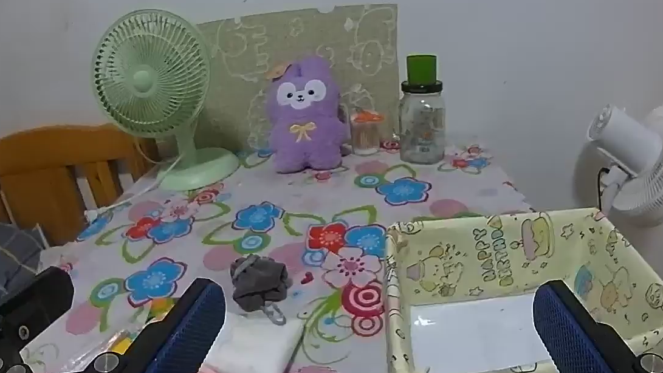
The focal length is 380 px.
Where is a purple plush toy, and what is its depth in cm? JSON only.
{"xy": [307, 134], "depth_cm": 63.5}
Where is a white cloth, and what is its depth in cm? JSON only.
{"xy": [250, 350], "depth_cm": 26.8}
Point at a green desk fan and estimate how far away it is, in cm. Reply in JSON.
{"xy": [149, 71], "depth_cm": 47.9}
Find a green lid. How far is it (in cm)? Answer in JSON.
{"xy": [422, 65], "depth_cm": 60.1}
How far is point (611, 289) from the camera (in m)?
0.256
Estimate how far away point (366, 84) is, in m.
0.743
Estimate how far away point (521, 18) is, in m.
0.695
